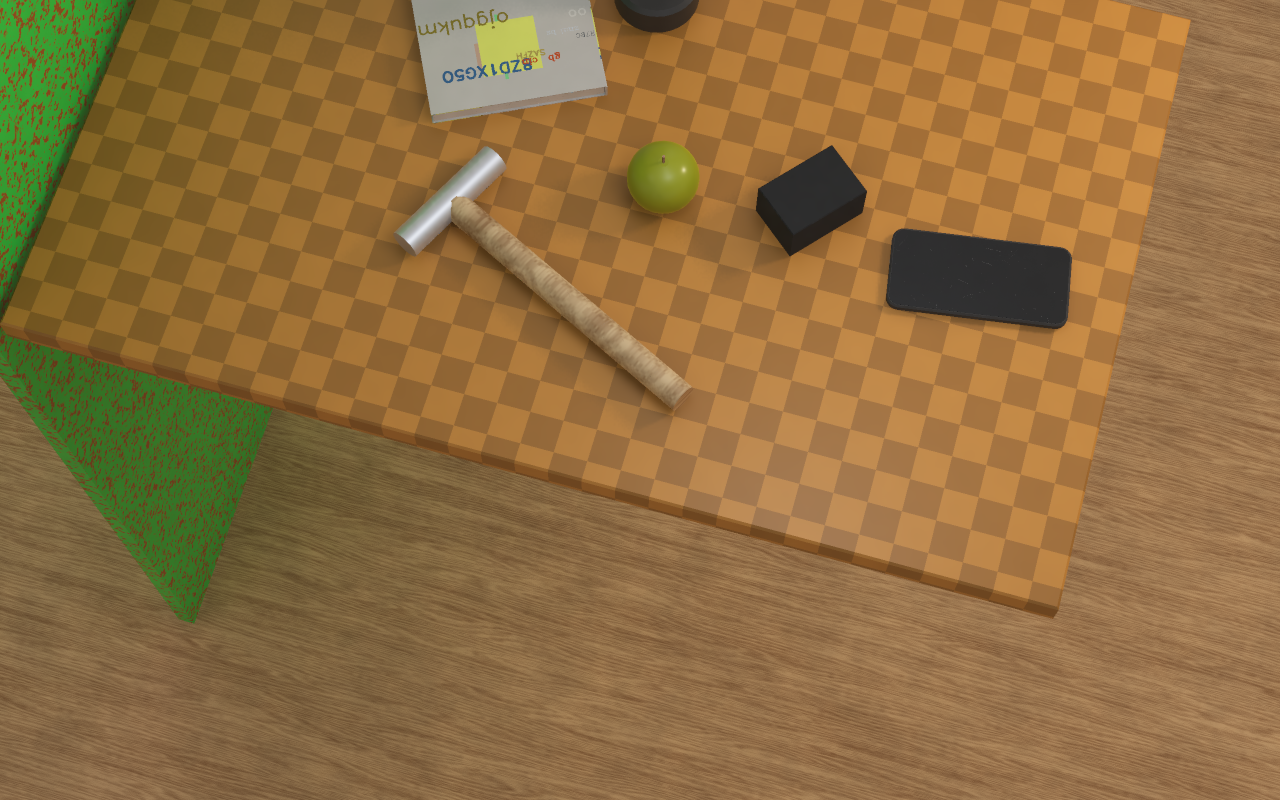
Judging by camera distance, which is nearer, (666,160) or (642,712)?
(666,160)

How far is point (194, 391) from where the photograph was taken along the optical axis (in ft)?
8.125

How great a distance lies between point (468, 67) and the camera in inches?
75.76

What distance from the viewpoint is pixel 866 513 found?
5.897 ft

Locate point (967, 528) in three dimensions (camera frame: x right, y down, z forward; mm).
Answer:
(264, 104, 1793)

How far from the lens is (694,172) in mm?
1858

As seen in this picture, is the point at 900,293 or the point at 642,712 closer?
the point at 900,293

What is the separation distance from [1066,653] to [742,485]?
103.7 centimetres

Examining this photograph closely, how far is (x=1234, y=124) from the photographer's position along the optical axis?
2972mm

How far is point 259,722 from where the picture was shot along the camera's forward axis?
268.3 centimetres

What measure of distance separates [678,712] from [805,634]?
184mm

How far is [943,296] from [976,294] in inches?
1.09

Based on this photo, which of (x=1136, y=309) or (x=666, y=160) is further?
(x=1136, y=309)

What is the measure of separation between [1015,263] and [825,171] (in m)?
0.178

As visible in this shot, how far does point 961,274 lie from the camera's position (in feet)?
6.114

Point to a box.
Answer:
(810, 200)

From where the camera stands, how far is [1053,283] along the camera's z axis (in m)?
1.861

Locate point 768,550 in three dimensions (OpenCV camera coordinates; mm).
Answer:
(160, 187, 2761)
